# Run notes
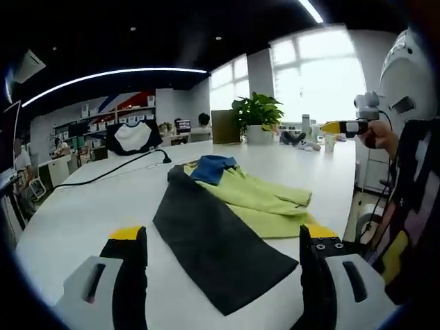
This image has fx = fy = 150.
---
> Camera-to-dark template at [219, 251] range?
Somewhere near 5.5 inches.
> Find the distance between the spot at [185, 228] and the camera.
I'd say 7.1 inches.
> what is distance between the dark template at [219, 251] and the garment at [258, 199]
4.7 inches or so.
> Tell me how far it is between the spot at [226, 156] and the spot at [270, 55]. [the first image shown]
roughly 111.1 inches
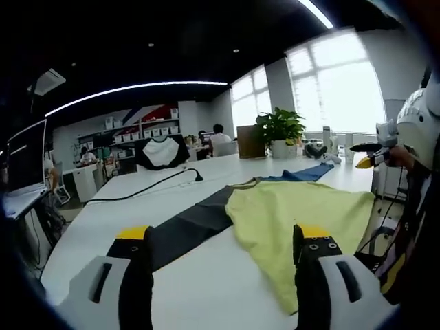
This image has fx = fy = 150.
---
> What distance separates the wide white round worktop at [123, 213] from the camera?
It's about 13.2 inches away.
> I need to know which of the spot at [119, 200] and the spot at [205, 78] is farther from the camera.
I'd go with the spot at [205, 78].
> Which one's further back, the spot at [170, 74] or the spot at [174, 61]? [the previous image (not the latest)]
Farther: the spot at [170, 74]
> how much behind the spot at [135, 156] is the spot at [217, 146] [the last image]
The spot at [217, 146] sits 67.6 inches further back.
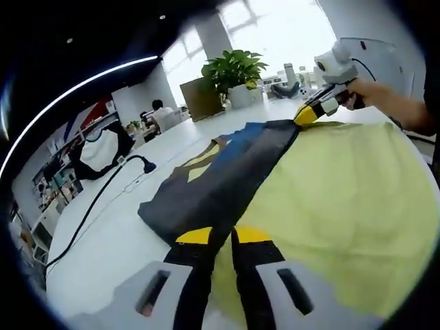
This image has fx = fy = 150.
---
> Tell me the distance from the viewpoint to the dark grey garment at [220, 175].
That's 8.2 inches.
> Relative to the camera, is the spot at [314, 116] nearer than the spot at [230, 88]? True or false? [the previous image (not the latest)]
True
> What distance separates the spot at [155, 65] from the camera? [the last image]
133.5 inches from the camera.
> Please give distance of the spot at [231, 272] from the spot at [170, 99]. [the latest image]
I'd say 180.9 inches.
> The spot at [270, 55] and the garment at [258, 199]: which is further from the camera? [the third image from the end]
I'd go with the spot at [270, 55].
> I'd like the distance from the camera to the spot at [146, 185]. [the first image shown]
About 13.8 inches from the camera.
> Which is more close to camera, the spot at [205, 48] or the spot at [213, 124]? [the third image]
Going with the spot at [213, 124].
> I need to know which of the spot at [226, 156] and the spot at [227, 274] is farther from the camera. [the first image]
It would be the spot at [226, 156].
